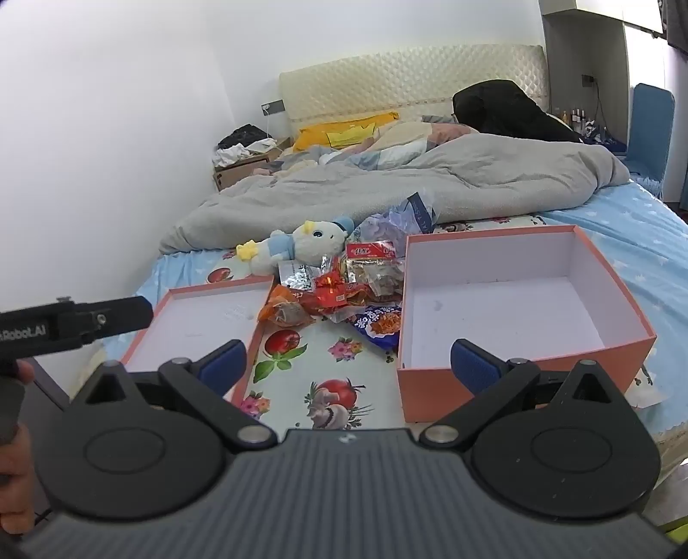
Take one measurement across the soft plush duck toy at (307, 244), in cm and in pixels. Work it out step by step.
Physical size ≈ 25.3 cm
Edges: (237, 256), (346, 238)
Apparent size = sqrt((346 - 237)^2 + (256 - 238)^2) = 110 px
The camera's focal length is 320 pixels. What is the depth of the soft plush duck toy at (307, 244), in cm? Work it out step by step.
Distance from the camera = focal length * physical size / apparent size = 320 * 25.3 / 110 = 73.6 cm
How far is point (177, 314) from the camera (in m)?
0.696
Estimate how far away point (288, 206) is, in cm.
92.5
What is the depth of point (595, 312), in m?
0.426
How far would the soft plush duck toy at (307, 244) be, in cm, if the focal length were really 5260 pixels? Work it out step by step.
Distance from the camera = focal length * physical size / apparent size = 5260 * 25.3 / 110 = 1209.8 cm
